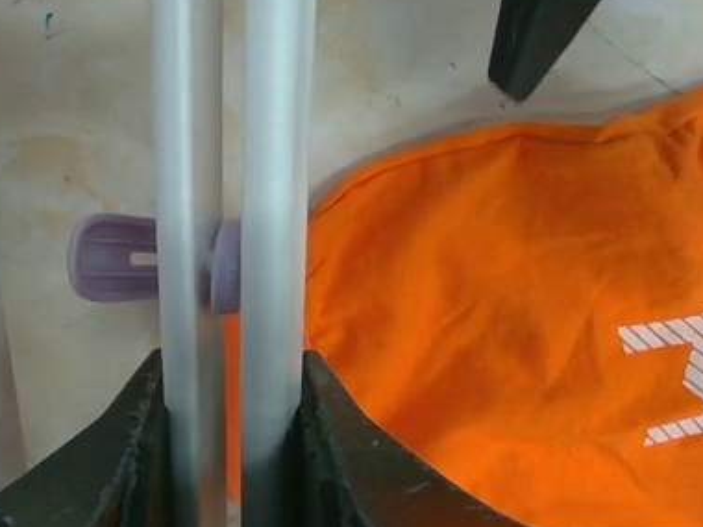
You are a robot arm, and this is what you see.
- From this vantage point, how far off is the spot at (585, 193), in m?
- 0.209 metres
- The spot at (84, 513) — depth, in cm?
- 7.5 centimetres
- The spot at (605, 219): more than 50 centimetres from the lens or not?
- no
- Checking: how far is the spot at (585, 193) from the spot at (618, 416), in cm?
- 6.2 centimetres
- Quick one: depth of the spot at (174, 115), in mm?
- 96 millimetres
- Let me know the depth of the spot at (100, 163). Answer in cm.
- 20.0 centimetres
